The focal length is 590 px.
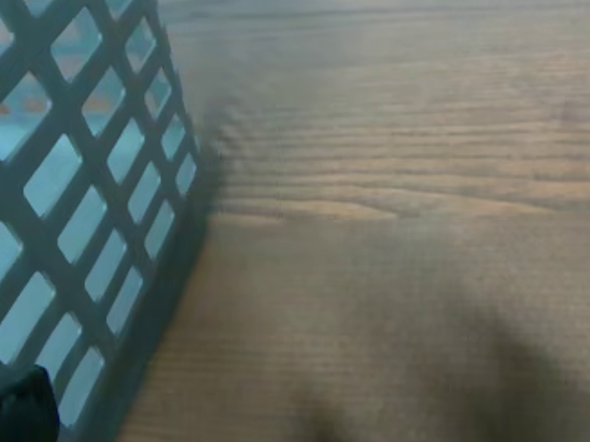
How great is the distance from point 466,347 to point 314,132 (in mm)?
169

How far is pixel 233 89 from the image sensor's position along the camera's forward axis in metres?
0.411

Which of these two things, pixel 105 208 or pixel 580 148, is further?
pixel 580 148

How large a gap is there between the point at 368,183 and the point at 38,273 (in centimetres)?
17.8

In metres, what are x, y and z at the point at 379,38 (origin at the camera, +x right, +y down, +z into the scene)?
(0.062, -0.132, 0.416)

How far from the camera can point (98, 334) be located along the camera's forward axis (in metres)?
0.216

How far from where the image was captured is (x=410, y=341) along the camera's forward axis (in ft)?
0.822

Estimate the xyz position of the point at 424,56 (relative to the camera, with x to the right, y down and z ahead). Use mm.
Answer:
(89, -112, 390)

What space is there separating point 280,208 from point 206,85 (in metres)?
0.146

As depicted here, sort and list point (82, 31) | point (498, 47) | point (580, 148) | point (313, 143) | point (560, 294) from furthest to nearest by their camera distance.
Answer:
point (498, 47) → point (313, 143) → point (580, 148) → point (560, 294) → point (82, 31)

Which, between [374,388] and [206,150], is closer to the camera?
[374,388]

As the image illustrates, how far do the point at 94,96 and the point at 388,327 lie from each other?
0.152 metres

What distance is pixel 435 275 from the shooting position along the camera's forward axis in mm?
270

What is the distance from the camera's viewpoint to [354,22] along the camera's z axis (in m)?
0.439

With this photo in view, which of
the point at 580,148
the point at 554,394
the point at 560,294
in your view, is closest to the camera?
the point at 554,394

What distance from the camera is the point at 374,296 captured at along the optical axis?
0.270 m

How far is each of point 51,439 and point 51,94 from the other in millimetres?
108

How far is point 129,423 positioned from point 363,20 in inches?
12.72

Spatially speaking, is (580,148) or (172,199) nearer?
(172,199)

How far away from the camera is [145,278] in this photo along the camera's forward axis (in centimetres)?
24.6

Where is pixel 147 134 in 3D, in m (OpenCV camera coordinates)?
(-0.058, -0.035, 0.236)

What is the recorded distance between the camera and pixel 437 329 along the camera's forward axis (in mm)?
251

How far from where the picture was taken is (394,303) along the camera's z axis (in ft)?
0.869
